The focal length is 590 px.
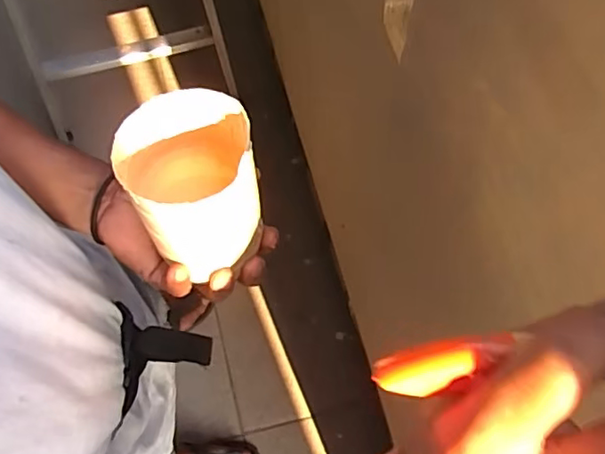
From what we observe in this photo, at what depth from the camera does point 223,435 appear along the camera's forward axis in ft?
4.464

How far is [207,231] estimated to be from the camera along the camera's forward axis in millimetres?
386

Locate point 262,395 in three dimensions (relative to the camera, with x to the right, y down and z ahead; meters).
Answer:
(-0.097, 0.403, 1.406)

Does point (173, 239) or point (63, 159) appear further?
point (63, 159)

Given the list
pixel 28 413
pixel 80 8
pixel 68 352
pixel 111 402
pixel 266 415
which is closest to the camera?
pixel 28 413

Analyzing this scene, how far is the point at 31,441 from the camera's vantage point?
0.311 metres

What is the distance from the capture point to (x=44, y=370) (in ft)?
1.124

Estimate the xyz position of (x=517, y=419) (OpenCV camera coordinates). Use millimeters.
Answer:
(69, 62, 192)

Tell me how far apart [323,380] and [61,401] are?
1.103 meters

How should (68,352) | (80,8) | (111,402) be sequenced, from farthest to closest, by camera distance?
(80,8) > (111,402) > (68,352)

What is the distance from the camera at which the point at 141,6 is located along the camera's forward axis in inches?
70.30

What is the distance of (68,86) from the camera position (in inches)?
57.86

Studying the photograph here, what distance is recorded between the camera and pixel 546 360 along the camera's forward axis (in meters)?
0.184

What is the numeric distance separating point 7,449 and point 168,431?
1.073ft

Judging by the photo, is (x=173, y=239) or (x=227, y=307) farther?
(x=227, y=307)

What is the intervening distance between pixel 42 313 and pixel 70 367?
0.138 feet

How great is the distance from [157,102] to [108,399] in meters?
0.213

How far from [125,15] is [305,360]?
3.844 feet

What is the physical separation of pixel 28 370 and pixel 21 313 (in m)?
0.033

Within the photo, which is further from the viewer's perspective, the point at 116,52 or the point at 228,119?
the point at 116,52

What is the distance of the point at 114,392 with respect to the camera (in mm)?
431

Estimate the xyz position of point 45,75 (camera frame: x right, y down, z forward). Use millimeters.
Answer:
(-632, -374, 1425)

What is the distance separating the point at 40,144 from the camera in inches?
18.02
